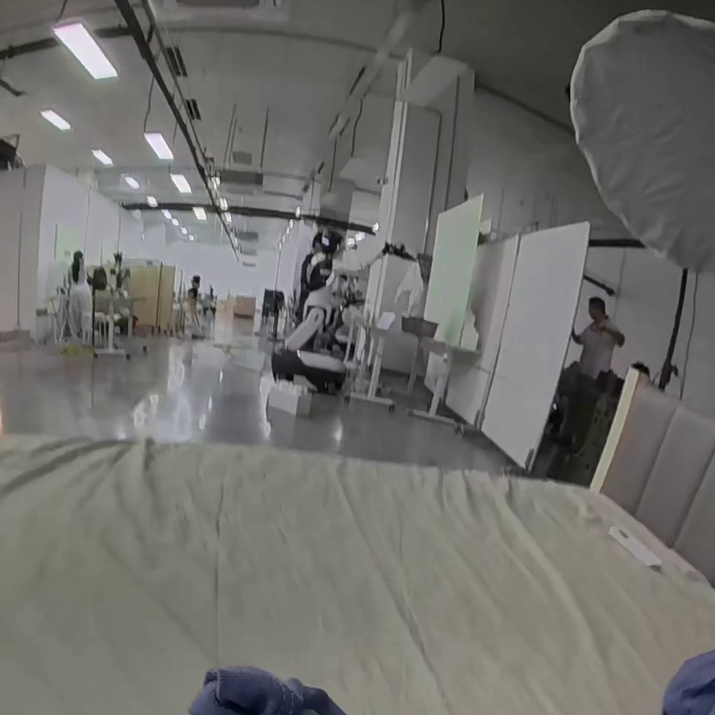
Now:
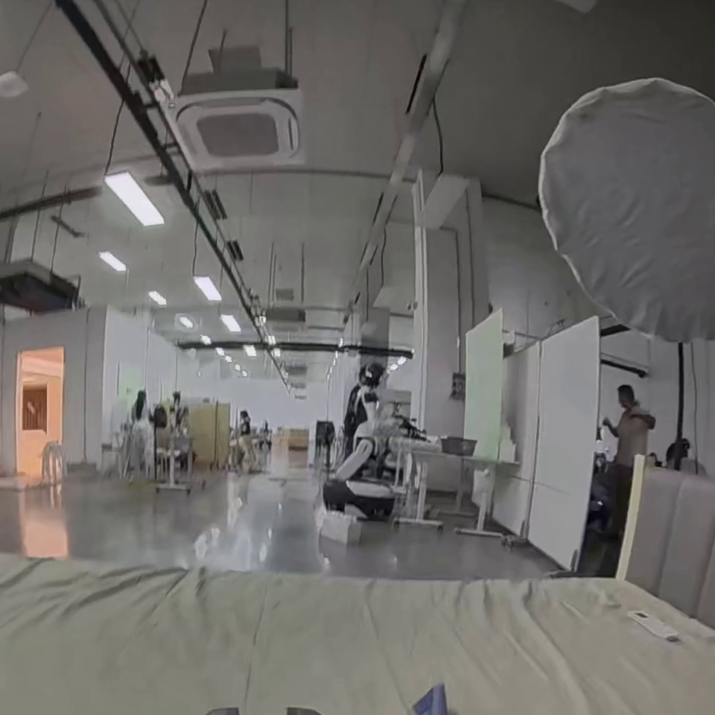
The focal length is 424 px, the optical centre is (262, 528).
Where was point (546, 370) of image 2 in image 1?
[522, 266]
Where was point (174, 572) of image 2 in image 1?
[113, 444]
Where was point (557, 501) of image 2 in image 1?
[517, 398]
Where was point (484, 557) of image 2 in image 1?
[435, 441]
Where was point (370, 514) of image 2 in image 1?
[320, 386]
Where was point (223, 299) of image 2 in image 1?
[175, 158]
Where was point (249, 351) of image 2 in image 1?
[198, 214]
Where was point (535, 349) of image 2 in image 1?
[512, 242]
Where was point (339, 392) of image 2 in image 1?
[290, 260]
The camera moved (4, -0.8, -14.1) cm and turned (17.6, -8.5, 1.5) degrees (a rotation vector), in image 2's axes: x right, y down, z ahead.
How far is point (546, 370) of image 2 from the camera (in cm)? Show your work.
In image 1: (522, 266)
Lens distortion: too large to triangulate
Depth by eye ≈ 281.6 cm
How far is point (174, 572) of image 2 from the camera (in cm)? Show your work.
In image 1: (113, 444)
Lens distortion: too large to triangulate
Depth by eye ≈ 104.5 cm
